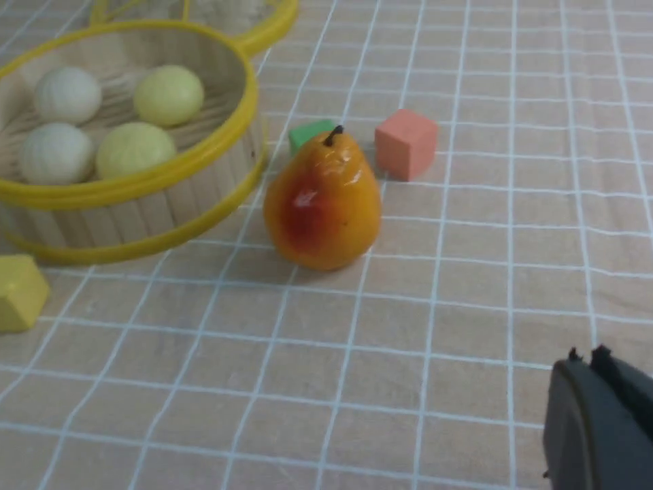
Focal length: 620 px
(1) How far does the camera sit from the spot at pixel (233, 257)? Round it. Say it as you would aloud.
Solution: Forty-three centimetres
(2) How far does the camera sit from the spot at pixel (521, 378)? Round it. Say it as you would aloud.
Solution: Thirty-four centimetres
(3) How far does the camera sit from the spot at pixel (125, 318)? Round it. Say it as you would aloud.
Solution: Forty centimetres
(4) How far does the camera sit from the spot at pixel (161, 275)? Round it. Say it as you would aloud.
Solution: Forty-three centimetres
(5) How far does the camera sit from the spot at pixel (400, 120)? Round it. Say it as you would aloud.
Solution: Forty-seven centimetres
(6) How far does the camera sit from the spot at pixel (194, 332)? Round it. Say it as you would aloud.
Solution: Thirty-nine centimetres
